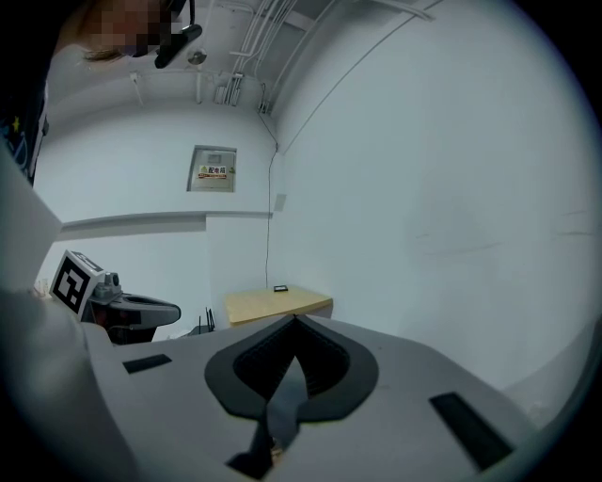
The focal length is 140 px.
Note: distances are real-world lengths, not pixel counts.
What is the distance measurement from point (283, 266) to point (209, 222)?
2.818 ft

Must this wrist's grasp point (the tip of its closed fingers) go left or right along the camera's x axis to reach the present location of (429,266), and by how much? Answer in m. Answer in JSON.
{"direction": "right", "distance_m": 0.481}

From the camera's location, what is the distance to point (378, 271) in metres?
0.599

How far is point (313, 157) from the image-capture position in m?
0.982

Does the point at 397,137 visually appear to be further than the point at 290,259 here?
No

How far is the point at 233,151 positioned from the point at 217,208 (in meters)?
0.738

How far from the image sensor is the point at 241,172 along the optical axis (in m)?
1.348

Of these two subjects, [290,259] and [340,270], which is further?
[290,259]

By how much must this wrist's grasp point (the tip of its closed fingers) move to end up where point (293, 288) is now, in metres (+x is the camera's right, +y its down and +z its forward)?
(-0.040, 0.333, 1.089)

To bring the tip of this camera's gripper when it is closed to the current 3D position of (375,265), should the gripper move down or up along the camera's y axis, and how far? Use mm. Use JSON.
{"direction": "down", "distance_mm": 49}

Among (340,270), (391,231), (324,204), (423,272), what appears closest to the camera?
(423,272)

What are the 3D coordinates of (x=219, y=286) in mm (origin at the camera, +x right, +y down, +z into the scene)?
(-732, 391, 1175)

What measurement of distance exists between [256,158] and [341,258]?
1441 mm

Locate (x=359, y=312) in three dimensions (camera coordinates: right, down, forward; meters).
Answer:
(0.322, 0.363, 0.681)

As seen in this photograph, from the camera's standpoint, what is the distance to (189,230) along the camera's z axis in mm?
1174

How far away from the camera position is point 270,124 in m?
1.587

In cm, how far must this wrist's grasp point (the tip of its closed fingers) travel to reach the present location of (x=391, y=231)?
60.2

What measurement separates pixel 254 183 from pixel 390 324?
5.266ft

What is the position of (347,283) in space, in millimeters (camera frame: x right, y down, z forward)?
(273, 226, 764)

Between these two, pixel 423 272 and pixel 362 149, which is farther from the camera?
pixel 362 149

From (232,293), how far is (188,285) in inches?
19.02

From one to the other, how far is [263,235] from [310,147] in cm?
93.6

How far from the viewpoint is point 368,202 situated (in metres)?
0.637

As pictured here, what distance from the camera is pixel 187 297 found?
3.616 ft

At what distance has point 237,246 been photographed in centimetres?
130.4

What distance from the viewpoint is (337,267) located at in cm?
83.3

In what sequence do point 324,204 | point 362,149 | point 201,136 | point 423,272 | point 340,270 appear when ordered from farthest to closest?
point 201,136 → point 324,204 → point 340,270 → point 362,149 → point 423,272
